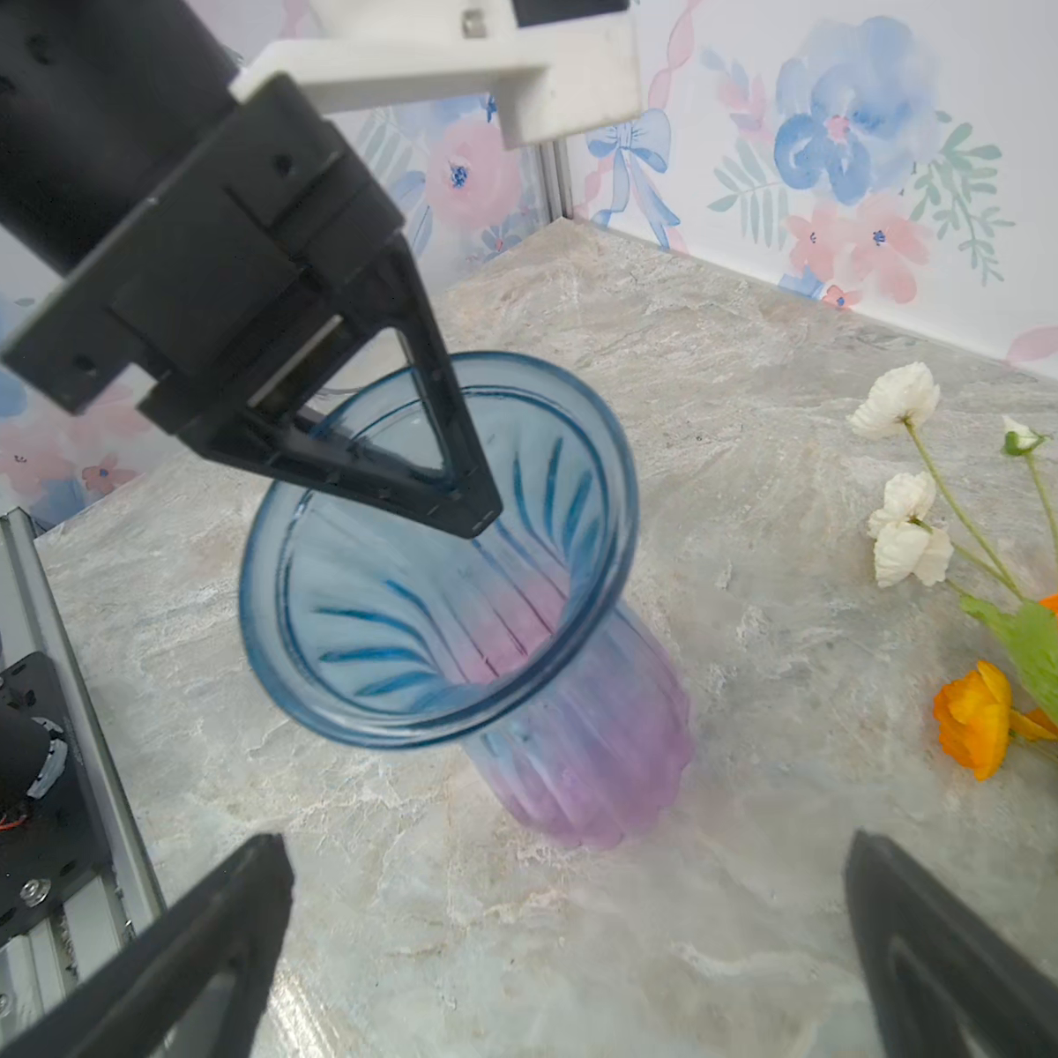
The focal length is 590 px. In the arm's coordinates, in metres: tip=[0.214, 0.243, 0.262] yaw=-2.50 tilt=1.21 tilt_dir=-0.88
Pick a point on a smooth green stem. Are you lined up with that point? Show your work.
Smooth green stem: pixel (950, 504)
Where the gripper would land if lowered vertically: (632, 1024)
Offset right in the image ≈ 0.256 m
Offset up in the image ≈ 0.273 m
Image right, in the arm's axes = (cos(yaw), sin(yaw)) = (cos(-2.50), sin(-2.50)) = (-0.801, -0.598)
Image up, in the arm's axes = (-sin(yaw), cos(yaw)) = (0.598, -0.801)
Move = offset right × image right + offset up × image up = 0.256 × (-0.801, -0.598) + 0.273 × (0.598, -0.801) = (-0.042, -0.372) m
New position = tip + move = (0.214, 0.243) + (-0.042, -0.372) = (0.172, -0.129) m
Distance to move = √((-0.042)² + (-0.372)²) = 0.374 m
Lined up (within 0.02 m)? 0.374 ≥ 0.02, so no
